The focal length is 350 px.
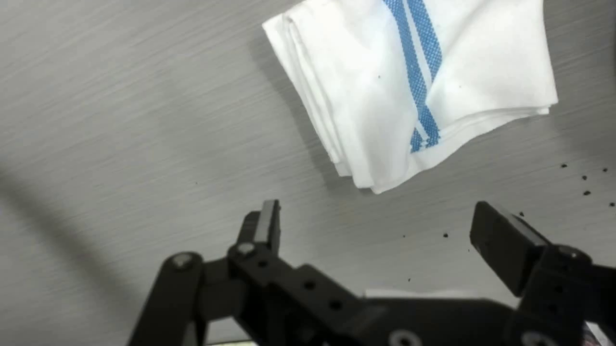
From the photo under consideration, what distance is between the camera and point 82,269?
1.341 ft

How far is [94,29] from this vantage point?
0.265m

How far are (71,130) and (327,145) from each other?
0.229 m

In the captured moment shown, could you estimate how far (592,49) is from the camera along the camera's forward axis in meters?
0.243

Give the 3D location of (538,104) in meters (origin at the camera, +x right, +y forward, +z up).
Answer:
(0.150, 0.231, 0.046)

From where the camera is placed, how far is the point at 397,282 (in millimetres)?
385

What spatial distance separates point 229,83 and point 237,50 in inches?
1.06

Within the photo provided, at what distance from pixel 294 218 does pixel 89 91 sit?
20.9 cm

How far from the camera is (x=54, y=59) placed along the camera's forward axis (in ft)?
0.917

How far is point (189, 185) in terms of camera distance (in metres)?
0.333

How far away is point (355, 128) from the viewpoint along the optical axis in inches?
9.69

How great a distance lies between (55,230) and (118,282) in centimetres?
9.1

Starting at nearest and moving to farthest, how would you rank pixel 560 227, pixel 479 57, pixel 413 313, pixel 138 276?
pixel 413 313, pixel 479 57, pixel 560 227, pixel 138 276

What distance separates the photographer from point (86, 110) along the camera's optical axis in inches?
11.84

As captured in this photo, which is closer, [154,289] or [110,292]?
[154,289]

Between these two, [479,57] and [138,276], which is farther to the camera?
[138,276]

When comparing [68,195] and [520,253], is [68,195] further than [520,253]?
Yes

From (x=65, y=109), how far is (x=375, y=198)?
280mm

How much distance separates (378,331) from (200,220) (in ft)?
1.016

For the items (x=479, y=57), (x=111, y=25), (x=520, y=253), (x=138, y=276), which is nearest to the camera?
(x=520, y=253)

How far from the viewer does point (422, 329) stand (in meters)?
0.080

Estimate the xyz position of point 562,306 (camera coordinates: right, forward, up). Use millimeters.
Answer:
(62, 87, -32)

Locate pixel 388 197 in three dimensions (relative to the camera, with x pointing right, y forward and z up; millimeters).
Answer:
(73, 324, -21)
